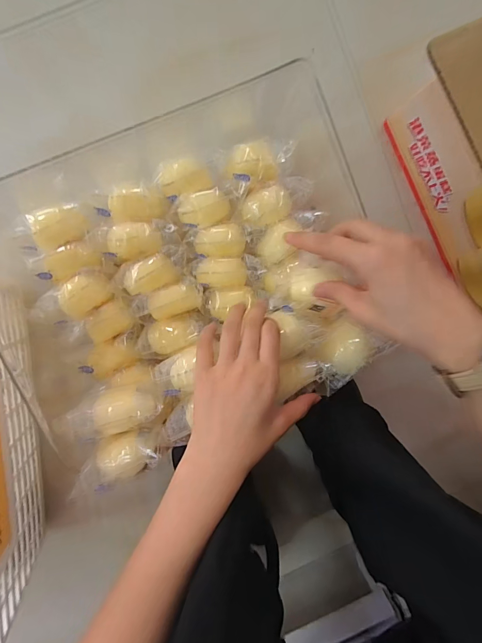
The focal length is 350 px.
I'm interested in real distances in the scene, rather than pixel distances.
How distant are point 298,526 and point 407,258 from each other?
1.443ft

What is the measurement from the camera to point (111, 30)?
0.37m

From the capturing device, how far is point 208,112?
373 mm

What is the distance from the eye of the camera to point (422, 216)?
0.47 meters

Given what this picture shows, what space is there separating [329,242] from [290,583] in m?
0.55

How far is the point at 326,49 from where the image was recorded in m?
0.44

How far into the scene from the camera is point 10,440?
354 mm

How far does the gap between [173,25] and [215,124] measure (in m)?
0.12

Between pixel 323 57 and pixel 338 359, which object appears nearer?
pixel 338 359

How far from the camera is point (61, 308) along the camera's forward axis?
0.36 metres

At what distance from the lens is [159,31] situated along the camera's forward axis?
1.253 ft

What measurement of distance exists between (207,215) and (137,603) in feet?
1.10

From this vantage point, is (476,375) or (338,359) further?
(338,359)

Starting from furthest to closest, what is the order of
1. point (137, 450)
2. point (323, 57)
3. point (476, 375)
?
point (323, 57), point (137, 450), point (476, 375)

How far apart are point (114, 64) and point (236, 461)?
428mm

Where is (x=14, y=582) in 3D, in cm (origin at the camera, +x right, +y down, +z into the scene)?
(-23.2, 26.7, 35.5)

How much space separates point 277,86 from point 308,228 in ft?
0.50

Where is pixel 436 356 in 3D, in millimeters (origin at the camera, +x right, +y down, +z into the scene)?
(131, 23, 233)

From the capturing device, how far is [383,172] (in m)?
0.47

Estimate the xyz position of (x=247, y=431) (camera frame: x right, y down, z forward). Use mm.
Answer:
(5, 86, 270)

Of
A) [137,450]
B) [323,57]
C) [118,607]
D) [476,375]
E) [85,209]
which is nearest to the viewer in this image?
[476,375]

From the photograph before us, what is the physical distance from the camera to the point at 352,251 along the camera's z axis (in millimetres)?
250

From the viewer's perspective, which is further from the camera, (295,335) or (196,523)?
(295,335)
